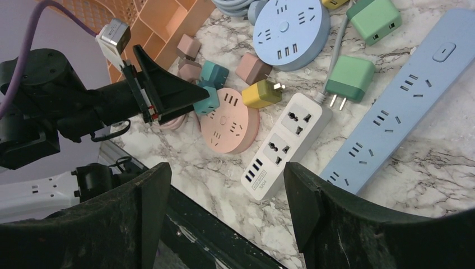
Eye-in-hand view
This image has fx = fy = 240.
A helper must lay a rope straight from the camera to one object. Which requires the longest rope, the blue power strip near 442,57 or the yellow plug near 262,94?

the yellow plug

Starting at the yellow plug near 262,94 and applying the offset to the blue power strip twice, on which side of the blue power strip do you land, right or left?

right

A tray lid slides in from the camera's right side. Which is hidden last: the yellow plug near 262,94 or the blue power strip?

the yellow plug

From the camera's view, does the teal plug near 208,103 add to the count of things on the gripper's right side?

no

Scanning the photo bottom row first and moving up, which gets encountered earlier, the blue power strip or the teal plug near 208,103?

the teal plug

